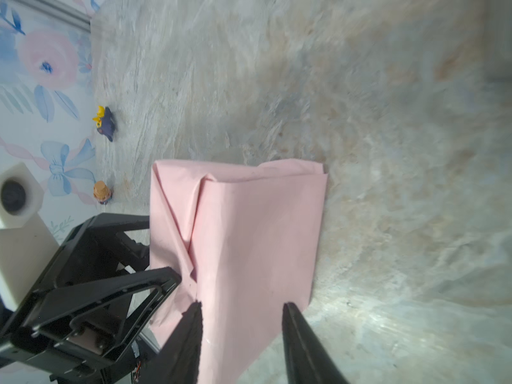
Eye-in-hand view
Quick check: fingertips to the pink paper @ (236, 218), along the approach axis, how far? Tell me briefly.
Along the tool axis, the pink paper @ (236, 218) sits beyond the tool tip by 41 mm.
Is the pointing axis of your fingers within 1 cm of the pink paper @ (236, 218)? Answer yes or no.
no
